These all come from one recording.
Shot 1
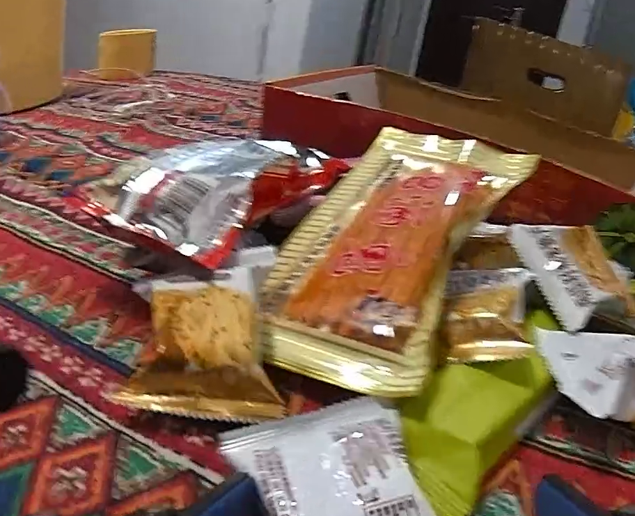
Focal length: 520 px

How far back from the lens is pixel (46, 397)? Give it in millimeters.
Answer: 184mm.
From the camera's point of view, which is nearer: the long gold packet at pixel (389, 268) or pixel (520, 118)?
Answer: The long gold packet at pixel (389, 268).
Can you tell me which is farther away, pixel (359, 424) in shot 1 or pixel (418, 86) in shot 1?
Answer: Pixel (418, 86) in shot 1.
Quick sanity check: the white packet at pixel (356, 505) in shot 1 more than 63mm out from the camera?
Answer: Yep.
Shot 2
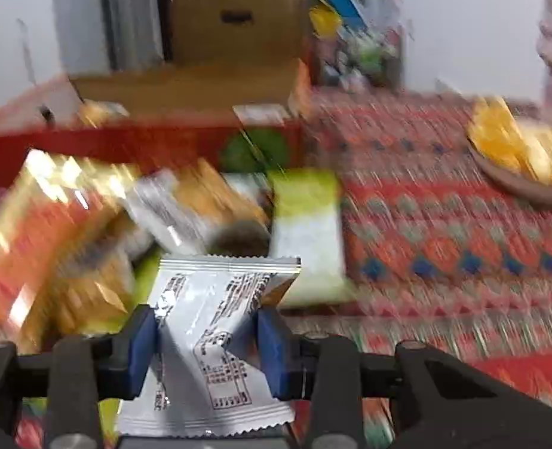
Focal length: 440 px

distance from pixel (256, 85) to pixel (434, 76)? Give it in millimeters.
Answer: 1187mm.
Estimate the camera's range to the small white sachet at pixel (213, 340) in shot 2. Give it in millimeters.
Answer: 132mm.
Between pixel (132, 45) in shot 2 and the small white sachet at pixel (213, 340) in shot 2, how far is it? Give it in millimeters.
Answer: 4296mm.
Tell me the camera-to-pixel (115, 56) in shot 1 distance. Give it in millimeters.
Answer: 739mm.
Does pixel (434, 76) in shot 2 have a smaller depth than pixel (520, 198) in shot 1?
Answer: Nope.
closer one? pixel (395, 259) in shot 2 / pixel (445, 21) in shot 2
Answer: Pixel (395, 259) in shot 2.
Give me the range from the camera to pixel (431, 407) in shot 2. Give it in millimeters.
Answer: 68mm.
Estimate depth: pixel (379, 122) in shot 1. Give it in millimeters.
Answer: 355mm.
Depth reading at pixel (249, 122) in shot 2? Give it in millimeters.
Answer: 338mm.
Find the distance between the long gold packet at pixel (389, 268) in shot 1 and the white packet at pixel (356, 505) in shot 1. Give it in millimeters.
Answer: 112mm.
